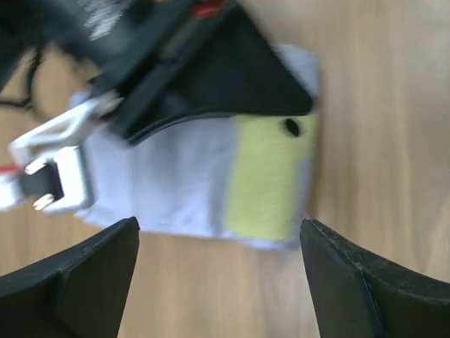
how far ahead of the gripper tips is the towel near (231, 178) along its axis 6.4 cm
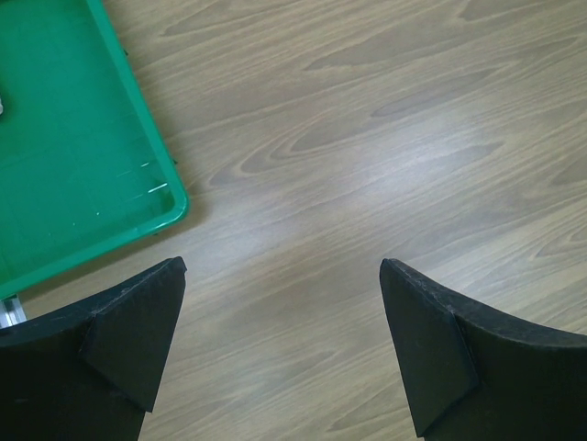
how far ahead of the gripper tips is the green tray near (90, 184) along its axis 18.2 cm
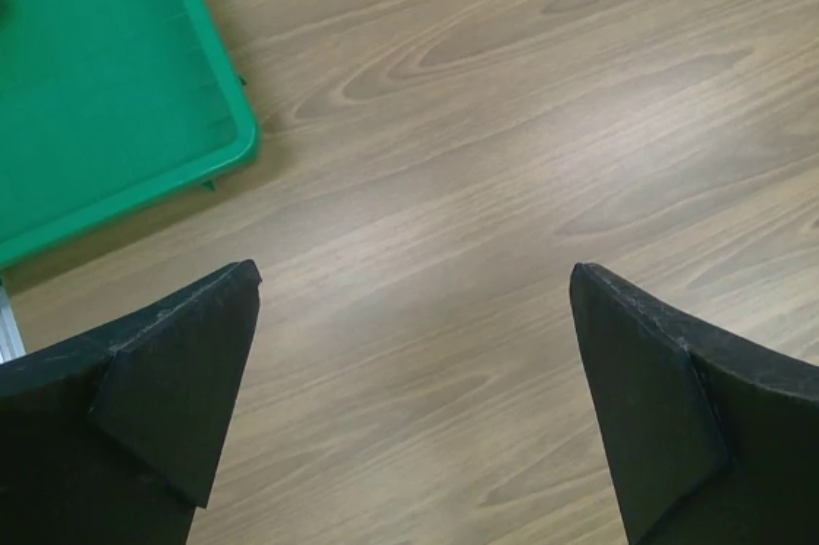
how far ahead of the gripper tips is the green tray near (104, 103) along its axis 22.1 cm
